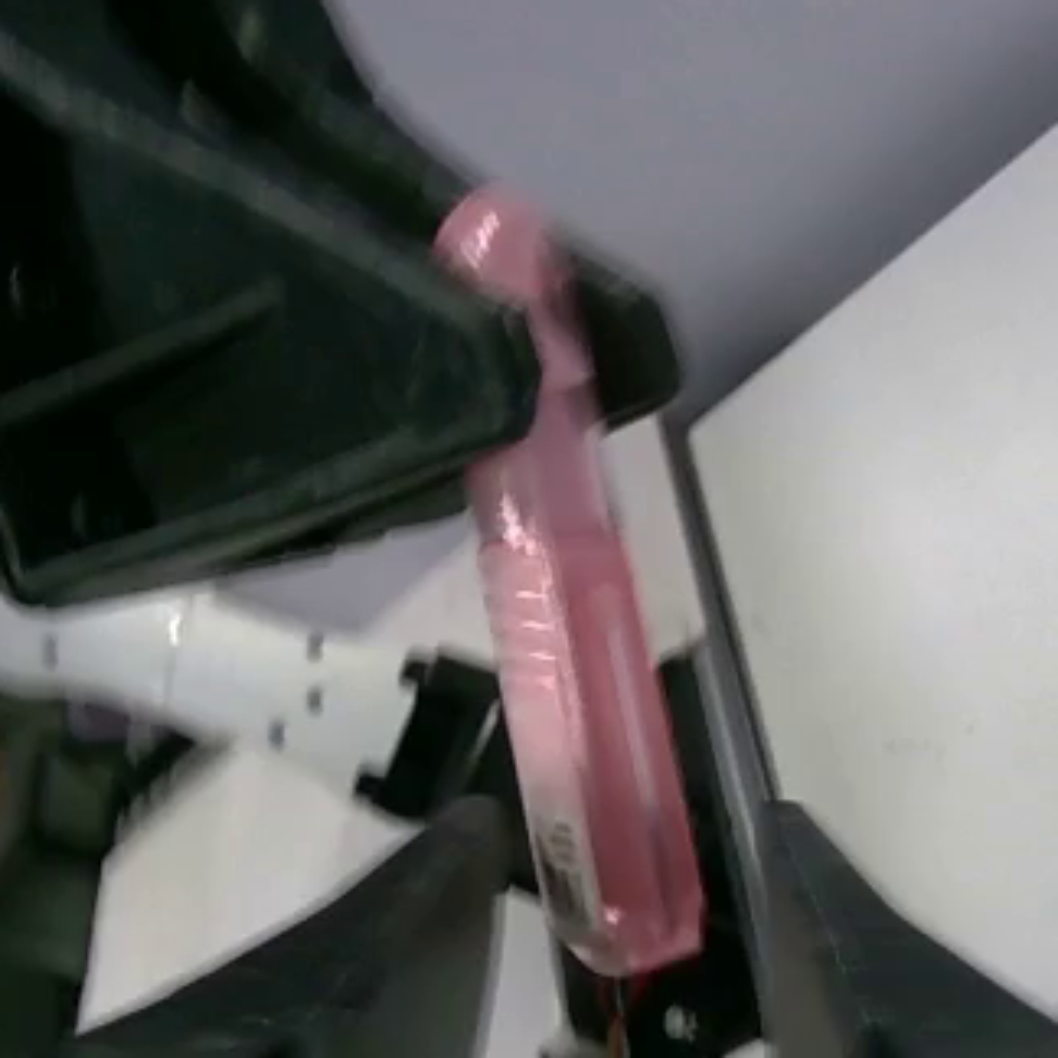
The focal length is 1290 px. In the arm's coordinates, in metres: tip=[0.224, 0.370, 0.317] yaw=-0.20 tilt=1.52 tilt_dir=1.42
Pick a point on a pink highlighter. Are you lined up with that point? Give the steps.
Pink highlighter: pixel (586, 706)
Going straight down, the gripper lands at: (624, 828)
Gap right in the image ≈ 0.011 m (measured in the arm's xy plane; from this camera angle, the point appears left of the landing spot)
Gap up in the image ≈ 0.003 m
Image right, in the arm's axes = (cos(yaw), sin(yaw)) = (cos(-0.20), sin(-0.20)) = (0.980, -0.199)
Image up, in the arm's axes = (-sin(yaw), cos(yaw)) = (0.199, 0.980)
Move = gap right × image right + gap up × image up = 0.011 × (0.980, -0.199) + 0.003 × (0.199, 0.980) = (0.011, 0.001) m
Goal = tip + move = (0.224, 0.370) + (0.011, 0.001) = (0.235, 0.371) m
Distance to move = √(0.011² + 0.001²) = 0.011 m
Lined up (within 0.02 m)? 0.011 < 0.02, so yes
